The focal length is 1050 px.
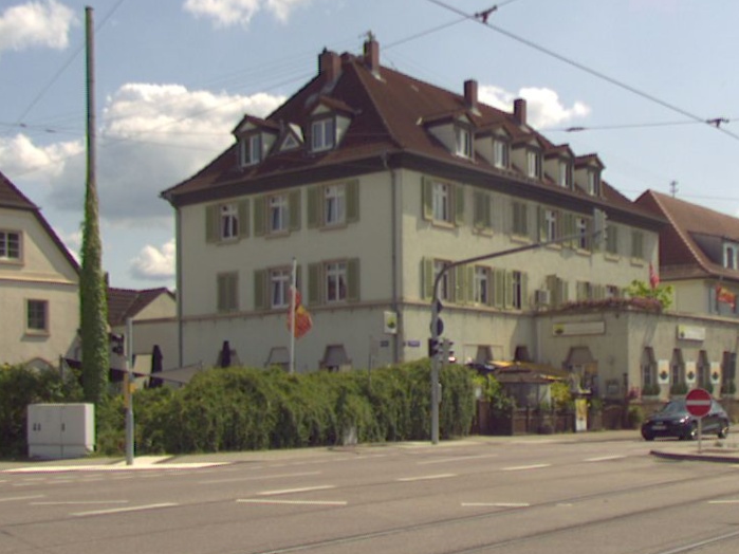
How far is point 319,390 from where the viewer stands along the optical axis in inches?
1211

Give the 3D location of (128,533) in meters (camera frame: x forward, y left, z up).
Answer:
(10.20, 2.35, -2.44)

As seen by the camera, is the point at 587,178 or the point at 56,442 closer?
the point at 56,442

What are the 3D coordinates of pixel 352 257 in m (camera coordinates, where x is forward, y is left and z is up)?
(40.78, 0.61, 0.70)

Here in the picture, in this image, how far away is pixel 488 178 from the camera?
44.2 metres

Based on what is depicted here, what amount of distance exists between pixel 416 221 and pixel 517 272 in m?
7.52

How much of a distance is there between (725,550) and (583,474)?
767 centimetres

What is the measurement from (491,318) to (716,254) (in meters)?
26.4

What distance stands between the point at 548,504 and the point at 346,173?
29.8 meters

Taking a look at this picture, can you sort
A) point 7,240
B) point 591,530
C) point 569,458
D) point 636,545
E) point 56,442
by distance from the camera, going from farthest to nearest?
point 7,240 > point 56,442 > point 569,458 > point 591,530 > point 636,545

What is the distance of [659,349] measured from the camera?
45.5m

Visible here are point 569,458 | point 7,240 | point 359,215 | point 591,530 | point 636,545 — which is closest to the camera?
point 636,545

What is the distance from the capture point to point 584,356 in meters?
44.7

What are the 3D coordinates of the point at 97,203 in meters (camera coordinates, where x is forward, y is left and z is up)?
(30.78, 7.78, 2.01)

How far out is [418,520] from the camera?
10876mm

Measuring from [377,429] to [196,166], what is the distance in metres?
19.7

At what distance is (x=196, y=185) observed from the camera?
46.5m

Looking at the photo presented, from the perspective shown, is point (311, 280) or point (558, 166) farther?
point (558, 166)

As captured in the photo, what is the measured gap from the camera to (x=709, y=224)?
230 ft

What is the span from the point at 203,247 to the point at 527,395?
1610 cm

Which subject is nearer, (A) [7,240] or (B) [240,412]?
(B) [240,412]

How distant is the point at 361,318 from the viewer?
4045 cm

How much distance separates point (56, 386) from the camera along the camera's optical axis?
96.2 feet
